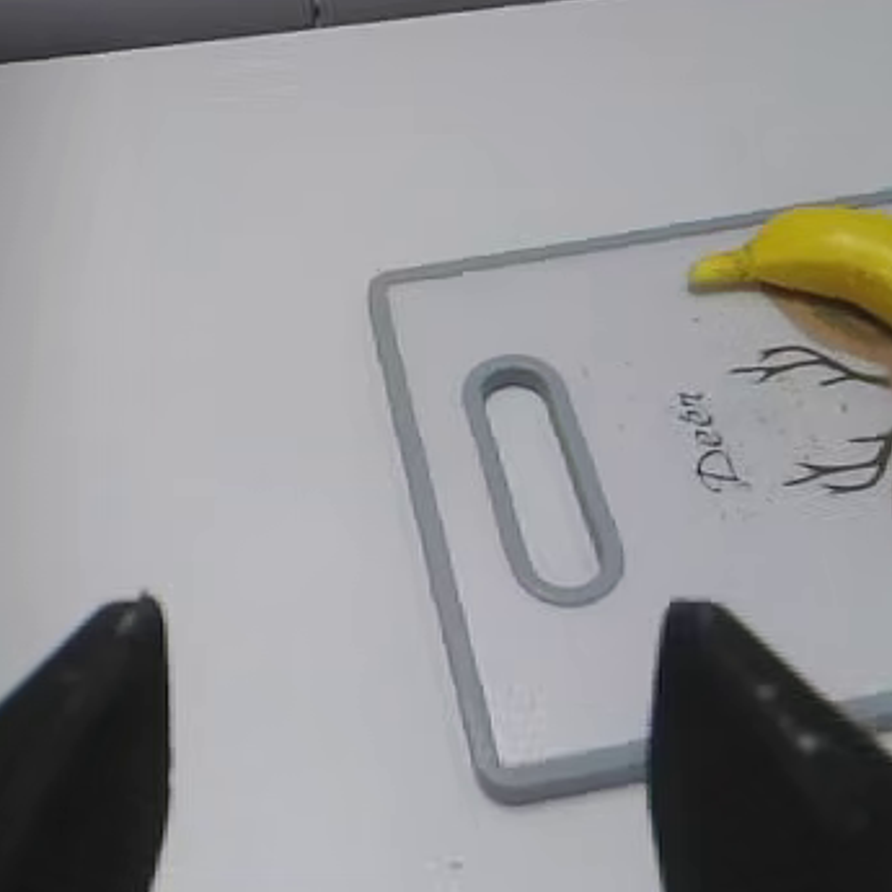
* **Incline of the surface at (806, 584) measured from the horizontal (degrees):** 1
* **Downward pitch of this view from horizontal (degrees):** 54
